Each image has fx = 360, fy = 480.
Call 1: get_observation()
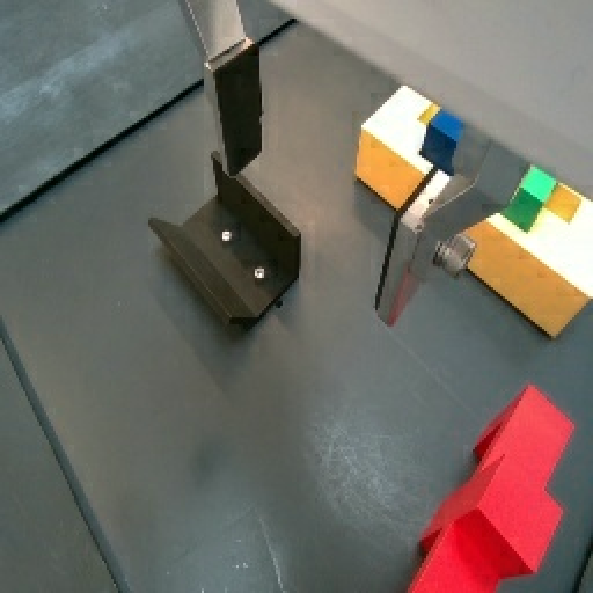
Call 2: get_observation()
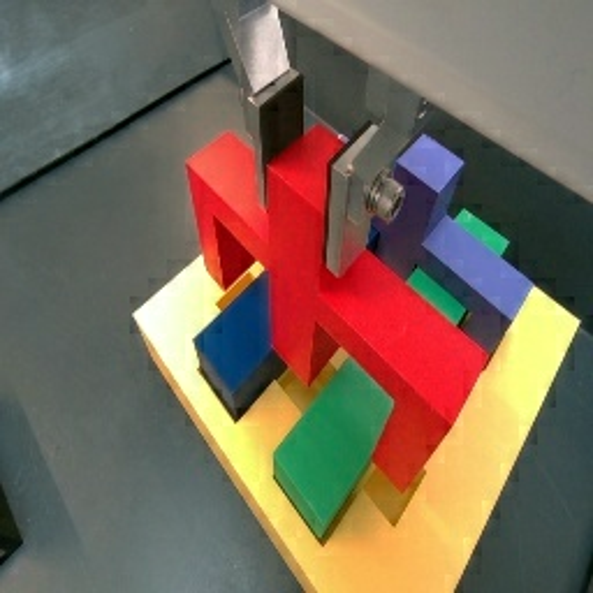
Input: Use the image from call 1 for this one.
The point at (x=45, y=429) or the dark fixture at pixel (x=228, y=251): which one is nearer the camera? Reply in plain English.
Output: Checking the point at (x=45, y=429) against the dark fixture at pixel (x=228, y=251), the one with less depth is the point at (x=45, y=429).
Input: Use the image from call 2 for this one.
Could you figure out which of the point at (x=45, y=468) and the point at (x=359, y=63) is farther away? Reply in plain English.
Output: Of the point at (x=45, y=468) and the point at (x=359, y=63), the one farther from the camera is the point at (x=359, y=63).
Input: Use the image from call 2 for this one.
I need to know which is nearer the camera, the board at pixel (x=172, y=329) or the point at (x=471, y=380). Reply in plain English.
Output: Of the board at pixel (x=172, y=329) and the point at (x=471, y=380), the lower depth value goes to the point at (x=471, y=380).
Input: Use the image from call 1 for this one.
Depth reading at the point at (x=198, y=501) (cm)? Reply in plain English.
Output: Along the camera's viewing axis, the point at (x=198, y=501) is 27.3 cm out.
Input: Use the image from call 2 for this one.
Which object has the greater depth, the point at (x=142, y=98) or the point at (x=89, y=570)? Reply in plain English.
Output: For the point at (x=142, y=98) versus the point at (x=89, y=570), the deeper object is the point at (x=142, y=98).
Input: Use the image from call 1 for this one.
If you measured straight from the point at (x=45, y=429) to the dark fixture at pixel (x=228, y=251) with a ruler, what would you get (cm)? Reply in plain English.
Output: The distance from the point at (x=45, y=429) to the dark fixture at pixel (x=228, y=251) is 19.5 cm.
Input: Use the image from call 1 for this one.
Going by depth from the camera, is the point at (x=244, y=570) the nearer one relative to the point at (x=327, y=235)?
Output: Yes.
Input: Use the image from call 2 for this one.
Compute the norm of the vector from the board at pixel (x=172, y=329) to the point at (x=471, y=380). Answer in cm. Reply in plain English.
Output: Straight-line distance, the board at pixel (x=172, y=329) to the point at (x=471, y=380): 19.0 cm.
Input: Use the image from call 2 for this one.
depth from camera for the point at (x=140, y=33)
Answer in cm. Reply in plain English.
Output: Along the camera's viewing axis, the point at (x=140, y=33) is 44.2 cm out.
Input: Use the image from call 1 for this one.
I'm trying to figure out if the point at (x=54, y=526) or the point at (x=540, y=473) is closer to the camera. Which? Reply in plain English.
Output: Comparing the point at (x=54, y=526) with the point at (x=540, y=473), the nearer to the camera is the point at (x=540, y=473).
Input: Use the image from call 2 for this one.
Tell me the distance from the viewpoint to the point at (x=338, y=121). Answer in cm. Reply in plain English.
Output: The depth of the point at (x=338, y=121) is 43.4 cm.
